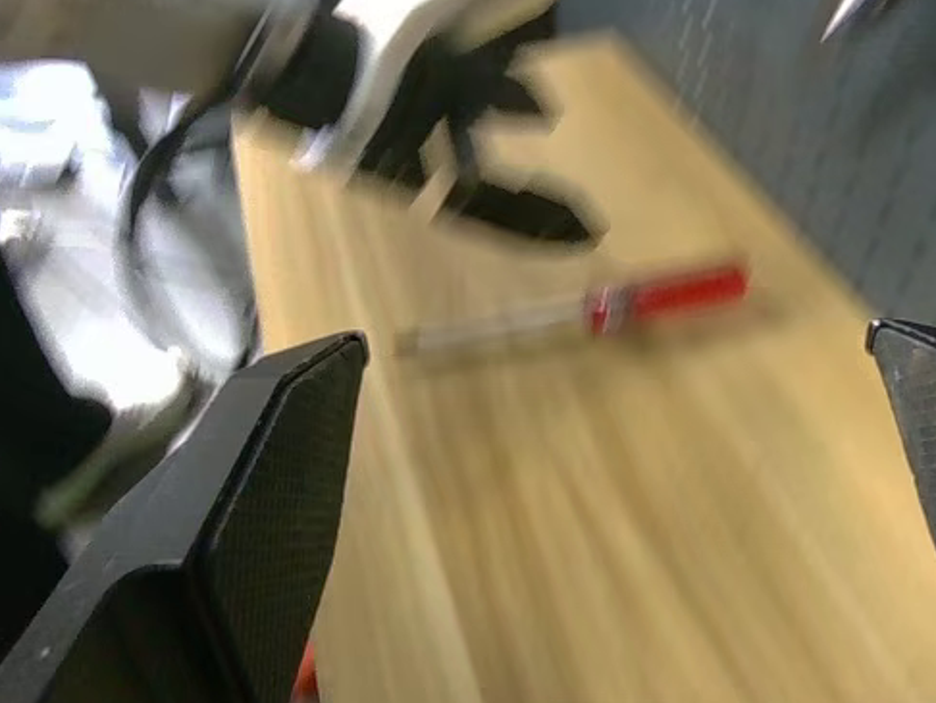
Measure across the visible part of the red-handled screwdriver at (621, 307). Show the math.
Real span ≈ 16.4 cm
Opposite edges: (426, 352), (747, 279)
Span in pixels = √((747 - 426)² + (352 - 279)²) = 329 px
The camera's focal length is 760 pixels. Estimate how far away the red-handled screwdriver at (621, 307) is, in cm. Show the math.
Distance = focal length × real span / span in pixels = 760 × 16.4 / 329 = 37.9 cm
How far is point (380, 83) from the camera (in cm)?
23.8
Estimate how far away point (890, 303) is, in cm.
35.3
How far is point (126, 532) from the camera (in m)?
0.063
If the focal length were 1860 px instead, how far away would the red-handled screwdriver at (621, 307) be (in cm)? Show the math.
Distance = focal length × real span / span in pixels = 1860 × 16.4 / 329 = 92.7 cm
